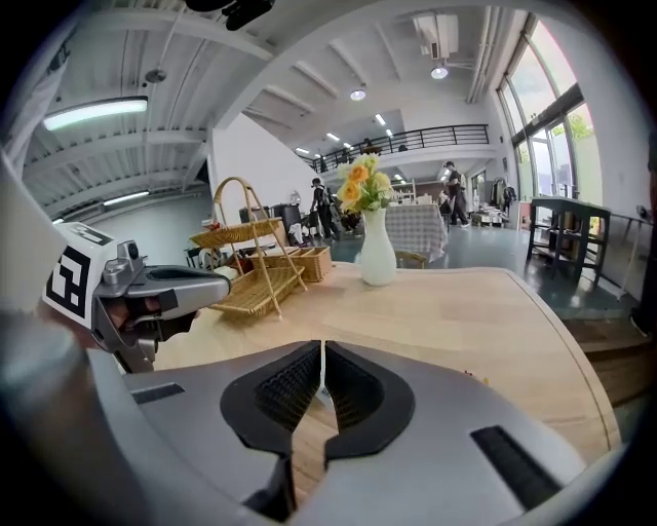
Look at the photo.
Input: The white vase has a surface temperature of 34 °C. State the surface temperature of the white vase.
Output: 34 °C
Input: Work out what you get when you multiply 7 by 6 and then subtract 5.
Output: Multiplying 7 by 6 and subtracting 5 gives 37.
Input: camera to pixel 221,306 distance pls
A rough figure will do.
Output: 298mm
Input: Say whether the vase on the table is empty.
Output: No, the vase has flowers in it.
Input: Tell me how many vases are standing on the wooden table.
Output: One vase
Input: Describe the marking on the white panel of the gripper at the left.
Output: A black-and-white square fiducial marker
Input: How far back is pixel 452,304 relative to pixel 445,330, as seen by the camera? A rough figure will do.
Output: 54mm
